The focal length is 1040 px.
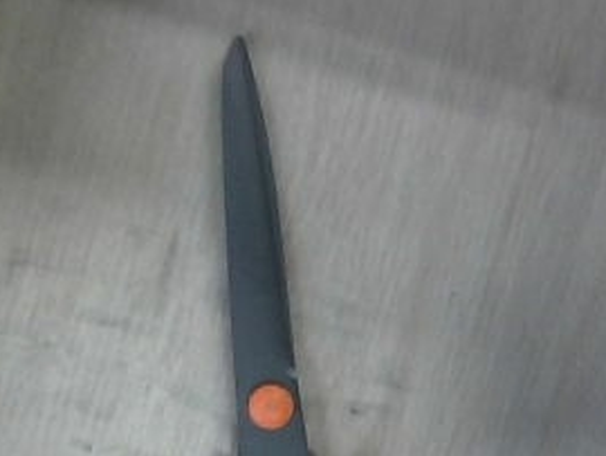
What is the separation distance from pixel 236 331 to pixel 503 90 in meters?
0.09

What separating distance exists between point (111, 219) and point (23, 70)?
42 mm

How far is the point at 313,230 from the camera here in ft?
0.87

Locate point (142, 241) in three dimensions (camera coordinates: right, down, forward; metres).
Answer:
(-0.040, 0.003, 0.258)

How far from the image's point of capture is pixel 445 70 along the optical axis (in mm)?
269

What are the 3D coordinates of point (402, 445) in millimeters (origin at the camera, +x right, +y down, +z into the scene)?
(26, 57, 269)

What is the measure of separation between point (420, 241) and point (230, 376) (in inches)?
2.35

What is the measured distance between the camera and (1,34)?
253 mm

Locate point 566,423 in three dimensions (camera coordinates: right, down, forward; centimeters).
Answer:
(6.9, 5.1, 27.4)

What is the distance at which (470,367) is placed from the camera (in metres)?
0.27

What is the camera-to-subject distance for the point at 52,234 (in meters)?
0.26

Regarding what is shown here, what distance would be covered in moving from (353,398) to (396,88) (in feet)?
0.26

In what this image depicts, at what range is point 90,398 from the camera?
0.26m

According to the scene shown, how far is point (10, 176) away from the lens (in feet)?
0.83

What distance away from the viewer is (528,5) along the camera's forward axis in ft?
0.89

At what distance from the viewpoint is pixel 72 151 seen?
0.26 m
